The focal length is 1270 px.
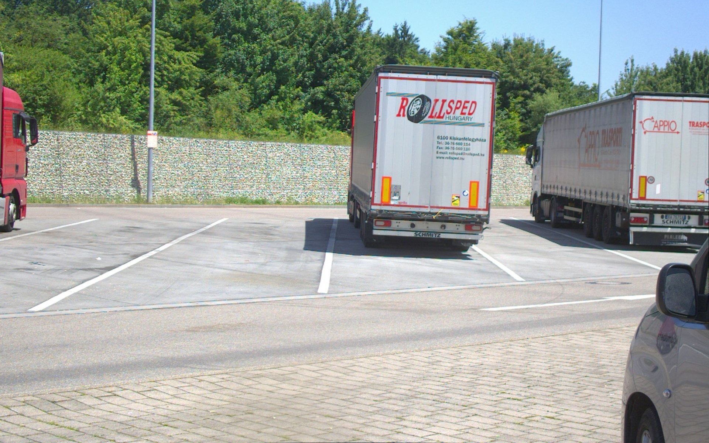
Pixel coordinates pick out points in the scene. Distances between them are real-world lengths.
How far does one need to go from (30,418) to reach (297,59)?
51.0 meters

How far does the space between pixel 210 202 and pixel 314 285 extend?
29.1 m

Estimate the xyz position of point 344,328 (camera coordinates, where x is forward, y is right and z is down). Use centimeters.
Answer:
(1396, -8, 122)

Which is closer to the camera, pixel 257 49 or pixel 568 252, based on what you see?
pixel 568 252

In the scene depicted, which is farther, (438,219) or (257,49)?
(257,49)

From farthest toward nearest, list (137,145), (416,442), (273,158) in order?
(273,158), (137,145), (416,442)

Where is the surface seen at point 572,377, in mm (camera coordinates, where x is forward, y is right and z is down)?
(9799, 1709, 1233)

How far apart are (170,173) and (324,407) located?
41772mm

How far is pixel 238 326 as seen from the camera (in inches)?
556

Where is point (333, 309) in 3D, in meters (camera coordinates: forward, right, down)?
(16.41, -0.24, 1.19)

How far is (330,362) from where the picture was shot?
1035 cm

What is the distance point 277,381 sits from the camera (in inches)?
356

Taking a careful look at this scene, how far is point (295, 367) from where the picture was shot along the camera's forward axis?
10.2 m

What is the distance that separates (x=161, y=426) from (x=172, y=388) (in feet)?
4.20

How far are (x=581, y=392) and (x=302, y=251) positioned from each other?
18.2 meters

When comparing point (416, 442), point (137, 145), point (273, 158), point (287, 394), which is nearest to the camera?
point (416, 442)

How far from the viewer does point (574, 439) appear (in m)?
7.45

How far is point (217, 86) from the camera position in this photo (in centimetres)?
5542

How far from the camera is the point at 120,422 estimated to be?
24.4 feet

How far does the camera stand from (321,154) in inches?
2167

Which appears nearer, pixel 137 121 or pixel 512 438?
pixel 512 438

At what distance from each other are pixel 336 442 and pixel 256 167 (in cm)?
4542

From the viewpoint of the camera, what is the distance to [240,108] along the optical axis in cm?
5514
